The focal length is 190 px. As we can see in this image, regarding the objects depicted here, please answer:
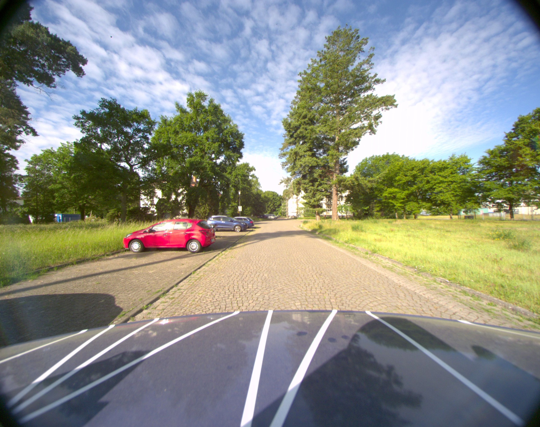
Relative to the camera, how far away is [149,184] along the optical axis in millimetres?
25942

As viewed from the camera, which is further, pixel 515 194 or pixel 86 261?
pixel 515 194

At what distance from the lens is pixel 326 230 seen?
51.0ft

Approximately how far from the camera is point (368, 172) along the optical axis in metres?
48.9

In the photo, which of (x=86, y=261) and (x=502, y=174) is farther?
(x=502, y=174)

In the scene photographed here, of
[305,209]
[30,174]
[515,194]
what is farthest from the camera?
[305,209]

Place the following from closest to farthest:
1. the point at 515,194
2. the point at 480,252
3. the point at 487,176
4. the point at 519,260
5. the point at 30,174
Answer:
the point at 519,260 → the point at 480,252 → the point at 515,194 → the point at 487,176 → the point at 30,174

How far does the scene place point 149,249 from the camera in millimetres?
8167

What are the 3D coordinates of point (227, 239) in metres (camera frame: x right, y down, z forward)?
(-3.13, 1.70, 13.72)

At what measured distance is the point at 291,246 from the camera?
974 cm

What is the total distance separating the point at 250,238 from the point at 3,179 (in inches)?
1905

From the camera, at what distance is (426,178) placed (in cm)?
3071

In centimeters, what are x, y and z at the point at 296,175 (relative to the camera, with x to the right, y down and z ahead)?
(514, -807, 3844)

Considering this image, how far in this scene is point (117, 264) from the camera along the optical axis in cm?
691

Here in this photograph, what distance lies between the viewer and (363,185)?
25.9m

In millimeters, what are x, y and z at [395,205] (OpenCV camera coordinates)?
(24622, -2069, 37514)

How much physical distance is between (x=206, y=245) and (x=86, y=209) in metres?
48.4

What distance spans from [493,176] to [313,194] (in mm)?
20935

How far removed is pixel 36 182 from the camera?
116 feet

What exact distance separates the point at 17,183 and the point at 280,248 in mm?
53487

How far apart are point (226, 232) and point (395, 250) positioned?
47.2 feet

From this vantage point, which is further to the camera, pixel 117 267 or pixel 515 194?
pixel 515 194

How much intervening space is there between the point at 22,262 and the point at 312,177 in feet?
92.0
